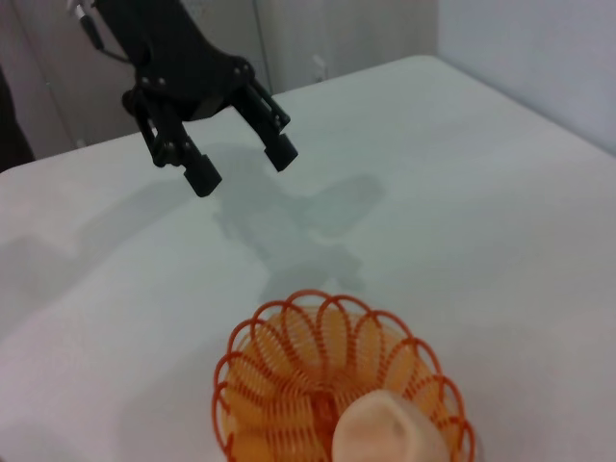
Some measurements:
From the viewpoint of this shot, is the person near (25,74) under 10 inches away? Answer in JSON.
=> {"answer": null}
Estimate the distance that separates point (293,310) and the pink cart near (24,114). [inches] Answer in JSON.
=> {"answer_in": null}
